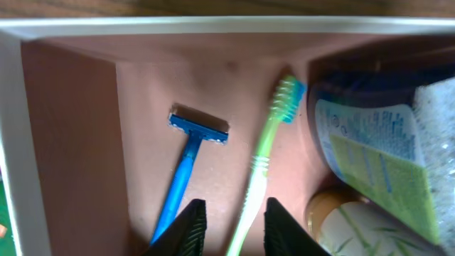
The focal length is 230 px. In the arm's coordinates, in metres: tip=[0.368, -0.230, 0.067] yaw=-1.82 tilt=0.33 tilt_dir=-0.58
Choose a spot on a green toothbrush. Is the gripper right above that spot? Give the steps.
Green toothbrush: pixel (291, 89)
Going straight down, the gripper lands at: (216, 160)
Offset right in the picture ≈ 0.052 m
Offset up in the picture ≈ 0.051 m
Picture right, in the arm's axes = (cos(yaw), sin(yaw)) = (cos(-1.82), sin(-1.82)) = (-0.247, -0.969)
Picture up, in the arm's axes = (-sin(yaw), cos(yaw)) = (0.969, -0.247)
Move = offset right · picture right + offset up · picture up = 0.052 · (-0.247, -0.969) + 0.051 · (0.969, -0.247) = (0.037, -0.063) m
New position = tip + move = (0.368, -0.230) + (0.037, -0.063) = (0.405, -0.293) m
Distance to move = √(0.037² + (-0.063)²) = 0.073 m
Lined up (within 0.02 m)? 0.073 ≥ 0.02, so no
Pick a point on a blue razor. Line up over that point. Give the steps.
Blue razor: pixel (200, 132)
Going straight down, the gripper lands at: (216, 160)
Offset right in the picture ≈ -0.012 m
Offset up in the picture ≈ 0.022 m
Picture right, in the arm's axes = (cos(yaw), sin(yaw)) = (cos(-1.82), sin(-1.82)) = (-0.247, -0.969)
Picture up, in the arm's axes = (-sin(yaw), cos(yaw)) = (0.969, -0.247)
Move = offset right · picture right + offset up · picture up = -0.012 · (-0.247, -0.969) + 0.022 · (0.969, -0.247) = (0.024, 0.006) m
New position = tip + move = (0.368, -0.230) + (0.024, 0.006) = (0.392, -0.224) m
Distance to move = √(0.024² + 0.006²) = 0.025 m
Lined up before moving (within 0.02 m)? 0.025 ≥ 0.02, so no
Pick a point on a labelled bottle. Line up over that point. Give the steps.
Labelled bottle: pixel (352, 228)
Going straight down, the gripper lands at: (216, 160)
Offset right in the picture ≈ 0.078 m
Offset up in the picture ≈ -0.031 m
Picture right, in the arm's axes = (cos(yaw), sin(yaw)) = (cos(-1.82), sin(-1.82)) = (-0.247, -0.969)
Picture up, in the arm's axes = (-sin(yaw), cos(yaw)) = (0.969, -0.247)
Move = offset right · picture right + offset up · picture up = 0.078 · (-0.247, -0.969) + (-0.031) · (0.969, -0.247) = (-0.049, -0.068) m
New position = tip + move = (0.368, -0.230) + (-0.049, -0.068) = (0.319, -0.298) m
Distance to move = √((-0.049)² + (-0.068)²) = 0.084 m
Lined up before moving (within 0.02 m)? 0.084 ≥ 0.02, so no
